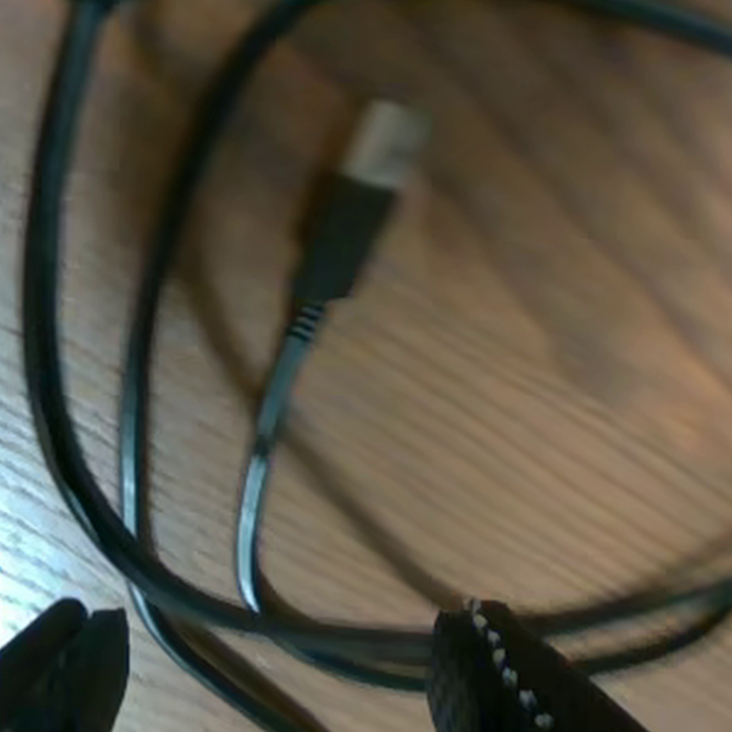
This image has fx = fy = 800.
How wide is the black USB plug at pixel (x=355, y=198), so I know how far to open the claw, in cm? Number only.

1.2

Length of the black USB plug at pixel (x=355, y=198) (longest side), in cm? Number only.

3.8

